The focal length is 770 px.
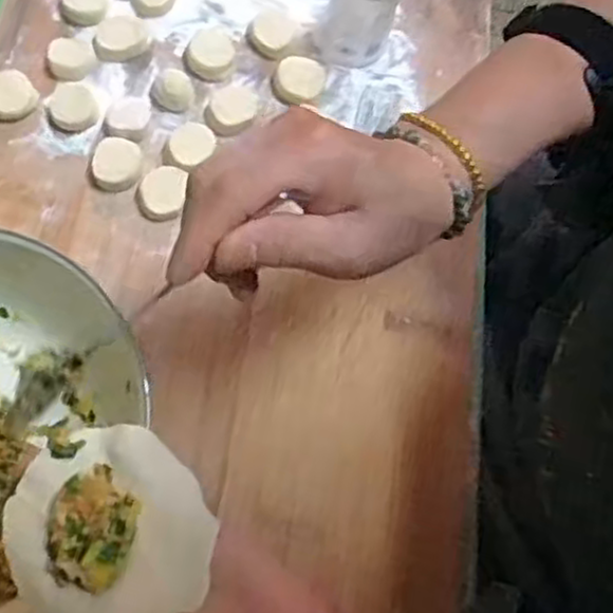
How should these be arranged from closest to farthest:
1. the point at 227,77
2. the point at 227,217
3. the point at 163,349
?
the point at 227,217 → the point at 163,349 → the point at 227,77

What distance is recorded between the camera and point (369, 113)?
1.770 ft

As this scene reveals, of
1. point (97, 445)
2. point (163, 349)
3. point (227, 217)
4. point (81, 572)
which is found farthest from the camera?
point (163, 349)

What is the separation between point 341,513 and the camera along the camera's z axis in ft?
1.59

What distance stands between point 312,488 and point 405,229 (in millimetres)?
220

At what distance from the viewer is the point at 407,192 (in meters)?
0.31

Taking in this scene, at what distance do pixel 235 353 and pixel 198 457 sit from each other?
6.3 centimetres

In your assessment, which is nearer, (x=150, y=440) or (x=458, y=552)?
(x=150, y=440)

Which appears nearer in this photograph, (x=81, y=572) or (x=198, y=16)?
(x=81, y=572)

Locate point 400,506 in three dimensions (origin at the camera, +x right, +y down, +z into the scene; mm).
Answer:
(52, 113, 497)

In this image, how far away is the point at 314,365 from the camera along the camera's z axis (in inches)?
19.64

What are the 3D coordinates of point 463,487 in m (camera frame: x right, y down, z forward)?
(0.091, 0.104, 0.511)

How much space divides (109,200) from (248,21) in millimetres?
167

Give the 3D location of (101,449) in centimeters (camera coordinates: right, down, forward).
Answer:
(-9.4, 6.3, 36.2)

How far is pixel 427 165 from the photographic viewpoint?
32.4 centimetres

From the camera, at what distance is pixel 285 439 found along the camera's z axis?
48.7 cm

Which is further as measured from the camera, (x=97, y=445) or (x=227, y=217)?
(x=97, y=445)

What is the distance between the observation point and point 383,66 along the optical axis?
0.55 metres

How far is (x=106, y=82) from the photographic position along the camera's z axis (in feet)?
1.69

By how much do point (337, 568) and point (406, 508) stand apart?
0.06 meters

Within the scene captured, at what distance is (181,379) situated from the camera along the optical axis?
47.5 cm

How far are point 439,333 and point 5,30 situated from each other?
1.184 feet

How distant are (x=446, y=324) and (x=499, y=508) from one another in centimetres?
11.0
